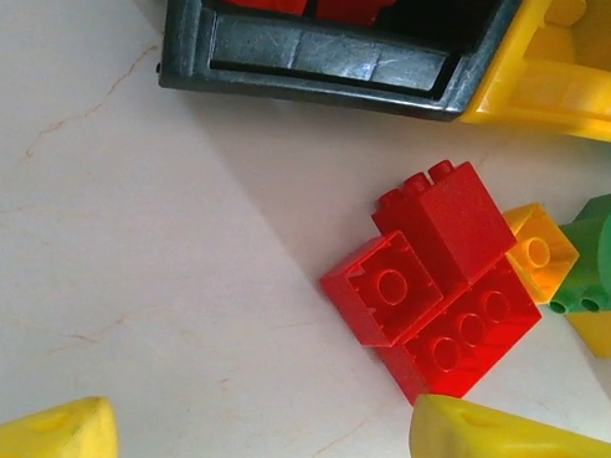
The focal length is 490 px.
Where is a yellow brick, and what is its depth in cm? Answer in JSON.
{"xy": [543, 256], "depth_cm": 20.9}
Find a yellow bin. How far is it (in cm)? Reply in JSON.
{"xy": [570, 70], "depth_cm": 19.6}
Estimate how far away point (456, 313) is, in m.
0.188
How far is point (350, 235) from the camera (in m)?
0.203
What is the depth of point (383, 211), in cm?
20.0
